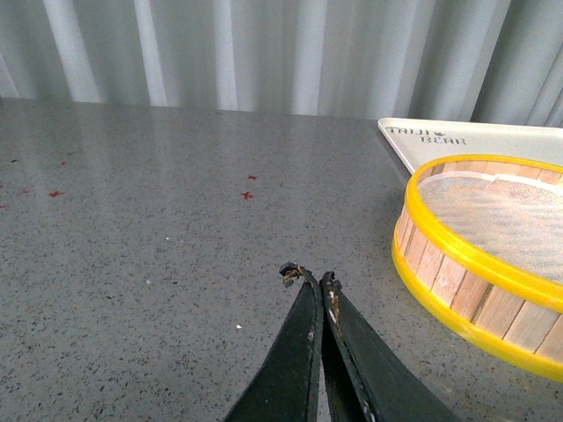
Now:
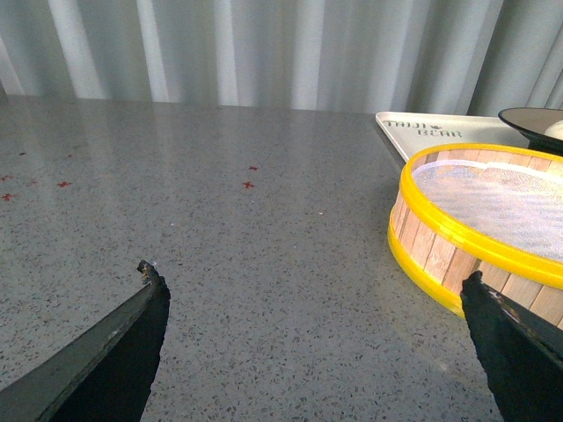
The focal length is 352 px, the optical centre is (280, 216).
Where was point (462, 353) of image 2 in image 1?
[472, 384]
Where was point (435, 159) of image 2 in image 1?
[440, 171]
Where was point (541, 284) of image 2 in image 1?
[558, 313]
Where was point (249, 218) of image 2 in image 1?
[247, 232]
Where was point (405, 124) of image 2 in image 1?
[407, 130]
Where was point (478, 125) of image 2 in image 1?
[484, 132]
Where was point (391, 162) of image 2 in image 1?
[395, 171]
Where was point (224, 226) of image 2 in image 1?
[222, 240]
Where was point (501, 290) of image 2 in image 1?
[515, 318]
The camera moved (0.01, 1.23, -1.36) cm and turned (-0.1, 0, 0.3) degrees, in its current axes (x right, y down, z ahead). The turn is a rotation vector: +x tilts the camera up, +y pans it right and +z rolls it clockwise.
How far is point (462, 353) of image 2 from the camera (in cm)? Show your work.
Same point in image 1: (472, 384)
Lens distortion: small
Without the rotation = (472, 384) rotated by (0.1, 0, -0.3) degrees = (473, 382)
Parallax in y = 382 - 353 = 29 px
Pixels from centre = 382 - 216 = 166 px
Depth = (focal length * move down - pixels from centre * move ahead) / parallax = (352 * 1.23 - 166 * (-1.36)) / 29 = (432.96 - (-225.76)) / 29 = 658.72 / 29 = 22.7 cm
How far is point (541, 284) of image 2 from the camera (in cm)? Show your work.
Same point in image 1: (558, 313)
Lens distortion: small
Without the rotation = (558, 313) rotated by (0.1, 0, -0.3) degrees = (558, 311)
Parallax in y = 311 - 284 = 27 px
Pixels from centre = 311 - 216 = 95 px
Depth = (focal length * move down - pixels from centre * move ahead) / parallax = (352 * 1.23 - 95 * (-1.36)) / 27 = (432.96 - (-129.2)) / 27 = 562.16 / 27 = 20.8 cm
